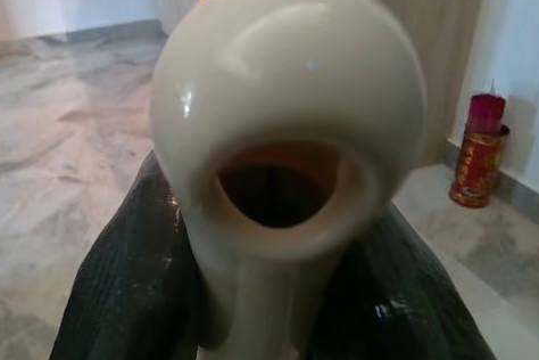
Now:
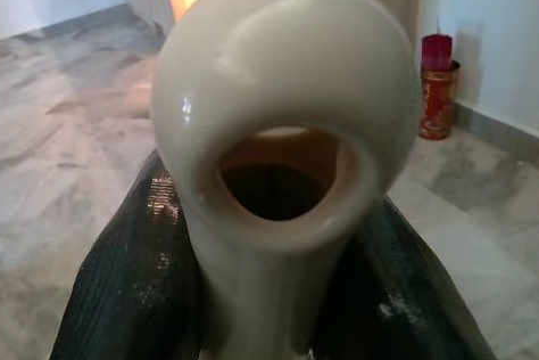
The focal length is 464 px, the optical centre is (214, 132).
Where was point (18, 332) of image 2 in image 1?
out of view
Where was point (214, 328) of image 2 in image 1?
on the gripper
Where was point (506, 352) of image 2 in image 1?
out of view
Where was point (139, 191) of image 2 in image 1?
on the gripper
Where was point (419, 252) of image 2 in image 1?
on the gripper
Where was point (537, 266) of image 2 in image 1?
out of view
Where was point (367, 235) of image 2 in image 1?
on the gripper
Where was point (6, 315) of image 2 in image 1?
out of view
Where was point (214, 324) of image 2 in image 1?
on the gripper
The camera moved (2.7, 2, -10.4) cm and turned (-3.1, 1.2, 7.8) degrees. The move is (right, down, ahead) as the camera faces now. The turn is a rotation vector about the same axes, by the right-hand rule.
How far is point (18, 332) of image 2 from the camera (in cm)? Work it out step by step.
Match in image 1: out of view, so can't triangulate
Depth by eye ≈ 100.8 cm
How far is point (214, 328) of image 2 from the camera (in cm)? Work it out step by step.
Match in image 1: it moves with the camera, so can't triangulate
Depth by eye ≈ 7.0 cm
